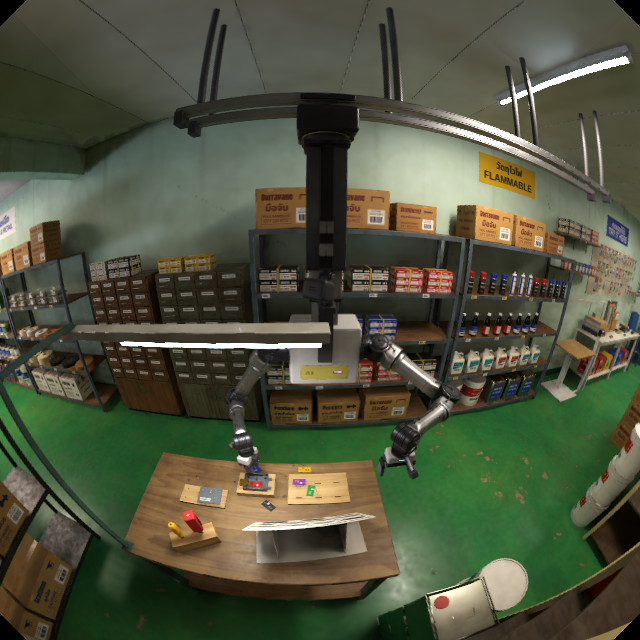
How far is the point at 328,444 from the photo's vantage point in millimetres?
2301

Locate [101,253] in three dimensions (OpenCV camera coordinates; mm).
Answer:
(-2398, -730, 2105)

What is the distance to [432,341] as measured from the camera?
215.7cm

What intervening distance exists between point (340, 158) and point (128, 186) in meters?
2.389

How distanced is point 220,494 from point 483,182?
3.243 meters

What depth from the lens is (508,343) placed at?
9.105 feet

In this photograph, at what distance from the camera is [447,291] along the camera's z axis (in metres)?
2.016

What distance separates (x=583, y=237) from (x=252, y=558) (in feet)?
14.395

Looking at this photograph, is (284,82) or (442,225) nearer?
(284,82)

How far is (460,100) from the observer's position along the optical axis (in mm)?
1385

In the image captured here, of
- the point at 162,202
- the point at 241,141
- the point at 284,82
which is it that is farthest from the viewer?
the point at 162,202

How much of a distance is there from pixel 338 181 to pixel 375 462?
86.60 inches

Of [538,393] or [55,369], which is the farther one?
[538,393]

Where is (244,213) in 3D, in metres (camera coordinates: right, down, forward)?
(-0.667, -0.940, 2.116)

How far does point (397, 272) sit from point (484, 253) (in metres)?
1.263

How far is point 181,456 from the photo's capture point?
3.666 ft

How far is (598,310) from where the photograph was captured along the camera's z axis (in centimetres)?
272.4

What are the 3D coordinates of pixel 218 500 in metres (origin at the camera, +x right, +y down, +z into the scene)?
(-0.442, 0.787, 0.892)

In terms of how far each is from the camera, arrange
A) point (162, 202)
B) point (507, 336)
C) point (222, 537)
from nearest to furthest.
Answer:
point (222, 537) < point (162, 202) < point (507, 336)

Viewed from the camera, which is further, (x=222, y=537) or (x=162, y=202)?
(x=162, y=202)

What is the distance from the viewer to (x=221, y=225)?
2.139 metres

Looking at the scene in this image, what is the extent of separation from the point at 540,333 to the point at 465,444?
59.92 inches

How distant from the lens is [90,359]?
231.9 cm
